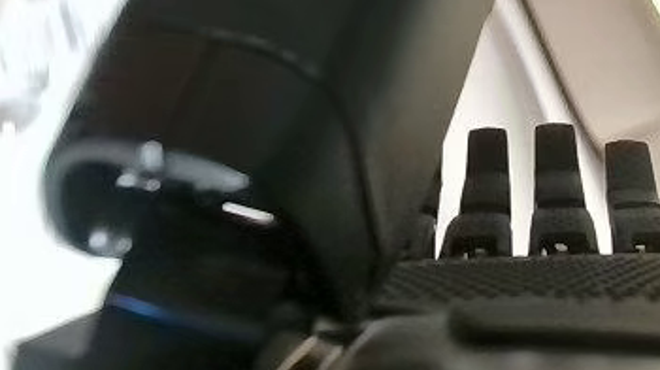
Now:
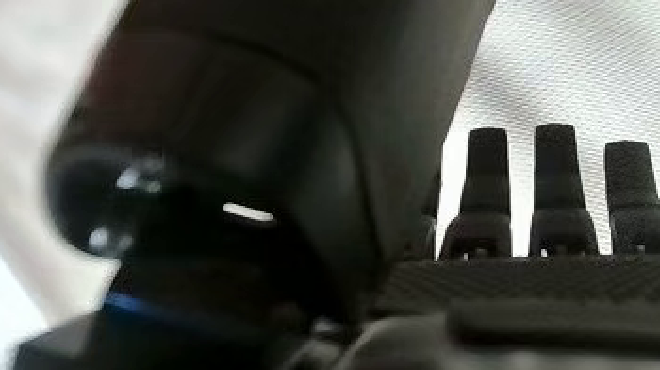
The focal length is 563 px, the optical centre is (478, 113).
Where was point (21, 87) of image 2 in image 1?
out of view
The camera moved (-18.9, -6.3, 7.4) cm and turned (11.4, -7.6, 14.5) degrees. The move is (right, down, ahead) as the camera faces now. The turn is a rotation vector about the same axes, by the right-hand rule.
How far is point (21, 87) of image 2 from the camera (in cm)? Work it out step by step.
In image 1: out of view, so can't triangulate
Depth by eye ≈ 43.2 cm
